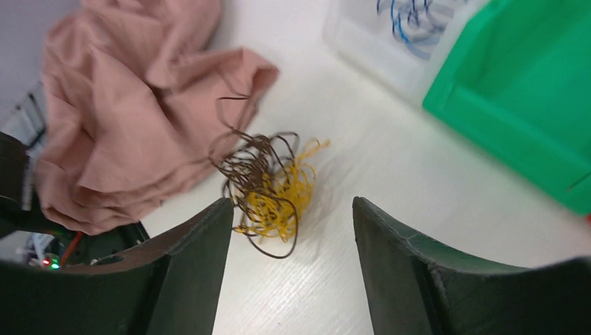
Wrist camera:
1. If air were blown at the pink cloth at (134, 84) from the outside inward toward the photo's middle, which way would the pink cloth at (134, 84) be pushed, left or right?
right
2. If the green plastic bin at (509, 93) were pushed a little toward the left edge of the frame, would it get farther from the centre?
no
